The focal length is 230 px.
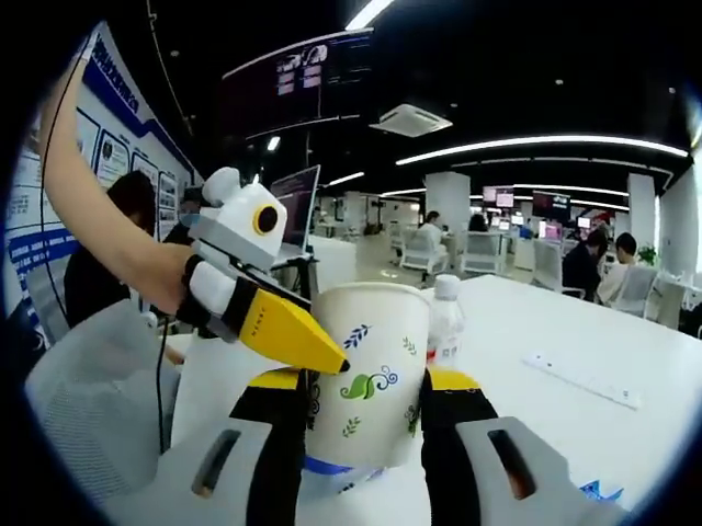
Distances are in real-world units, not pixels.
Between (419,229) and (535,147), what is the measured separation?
12.125 ft

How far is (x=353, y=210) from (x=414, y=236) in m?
2.754

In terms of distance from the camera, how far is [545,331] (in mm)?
426

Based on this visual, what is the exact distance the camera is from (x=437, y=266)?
2918mm

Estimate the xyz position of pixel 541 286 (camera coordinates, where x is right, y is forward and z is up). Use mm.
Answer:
(1634, 1627, -176)

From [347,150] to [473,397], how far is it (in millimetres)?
5415

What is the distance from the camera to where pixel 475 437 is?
4.8cm

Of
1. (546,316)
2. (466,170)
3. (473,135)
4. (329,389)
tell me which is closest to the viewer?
(329,389)

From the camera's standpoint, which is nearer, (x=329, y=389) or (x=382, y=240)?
(x=329, y=389)

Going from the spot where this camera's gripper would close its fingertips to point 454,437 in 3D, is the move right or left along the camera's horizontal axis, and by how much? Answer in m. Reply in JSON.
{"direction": "right", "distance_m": 0.018}

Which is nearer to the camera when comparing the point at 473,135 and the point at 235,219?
the point at 235,219

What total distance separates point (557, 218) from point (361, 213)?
164.53 inches

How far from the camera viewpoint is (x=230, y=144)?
2.070ft

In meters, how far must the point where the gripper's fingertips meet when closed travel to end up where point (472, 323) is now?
0.479

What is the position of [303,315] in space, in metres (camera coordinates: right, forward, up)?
(-0.025, 0.098, -0.021)

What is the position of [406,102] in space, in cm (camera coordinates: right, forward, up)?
(56.5, 231.4, 206.2)

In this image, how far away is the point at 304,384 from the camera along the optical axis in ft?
0.304

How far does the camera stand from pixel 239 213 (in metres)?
0.155

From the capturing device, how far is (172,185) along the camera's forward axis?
9.499ft

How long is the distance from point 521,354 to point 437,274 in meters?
2.800

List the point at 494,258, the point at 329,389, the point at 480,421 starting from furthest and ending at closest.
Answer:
the point at 494,258, the point at 329,389, the point at 480,421

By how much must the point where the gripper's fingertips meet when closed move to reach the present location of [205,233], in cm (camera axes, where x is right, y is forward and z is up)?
(-12.4, 1.2, 8.0)

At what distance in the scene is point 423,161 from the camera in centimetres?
502.0

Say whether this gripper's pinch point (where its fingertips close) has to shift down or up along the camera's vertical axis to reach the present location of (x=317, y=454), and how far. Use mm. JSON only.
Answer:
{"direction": "down", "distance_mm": 25}

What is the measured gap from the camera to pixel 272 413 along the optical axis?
62mm

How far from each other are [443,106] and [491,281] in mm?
2851

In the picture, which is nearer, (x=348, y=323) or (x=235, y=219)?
(x=348, y=323)
